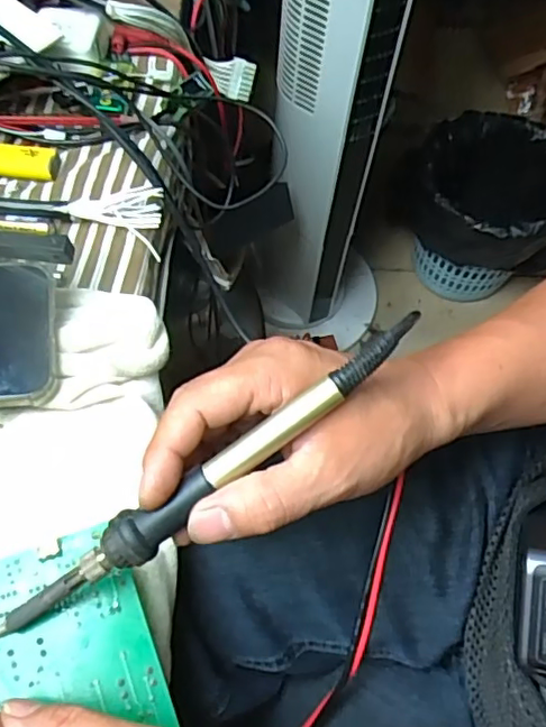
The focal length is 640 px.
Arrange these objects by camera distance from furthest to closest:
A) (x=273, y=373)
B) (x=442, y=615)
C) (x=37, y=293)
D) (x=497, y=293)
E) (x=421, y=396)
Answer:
(x=497, y=293), (x=442, y=615), (x=37, y=293), (x=421, y=396), (x=273, y=373)

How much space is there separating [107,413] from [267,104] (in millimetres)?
807

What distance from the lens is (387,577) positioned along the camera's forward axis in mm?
369

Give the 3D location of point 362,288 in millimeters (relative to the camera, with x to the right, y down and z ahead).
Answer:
(155, -130, 1128)

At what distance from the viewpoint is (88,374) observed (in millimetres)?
323

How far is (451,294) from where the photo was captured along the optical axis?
112.8cm

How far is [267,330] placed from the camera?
3.635 ft

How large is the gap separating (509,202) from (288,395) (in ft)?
2.776

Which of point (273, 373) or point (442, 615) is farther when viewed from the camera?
point (442, 615)

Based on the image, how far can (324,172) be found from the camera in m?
0.781

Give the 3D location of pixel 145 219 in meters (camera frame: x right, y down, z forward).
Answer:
(-0.078, -0.088, 0.391)

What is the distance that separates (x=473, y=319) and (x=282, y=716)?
0.873 m

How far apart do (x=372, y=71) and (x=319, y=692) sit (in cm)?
56.4

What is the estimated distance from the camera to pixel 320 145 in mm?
751

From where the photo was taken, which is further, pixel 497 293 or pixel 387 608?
pixel 497 293

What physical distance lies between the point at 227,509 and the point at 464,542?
7.09 inches

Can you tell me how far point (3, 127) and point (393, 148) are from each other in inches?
37.94

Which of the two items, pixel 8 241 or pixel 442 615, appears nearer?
pixel 8 241

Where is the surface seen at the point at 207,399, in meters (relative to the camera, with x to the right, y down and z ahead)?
(-0.027, 0.015, 0.256)

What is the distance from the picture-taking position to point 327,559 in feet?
1.180

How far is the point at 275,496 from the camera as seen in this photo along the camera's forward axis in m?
0.252

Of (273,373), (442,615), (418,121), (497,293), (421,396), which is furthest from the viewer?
(418,121)

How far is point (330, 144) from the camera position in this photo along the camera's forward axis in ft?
2.425
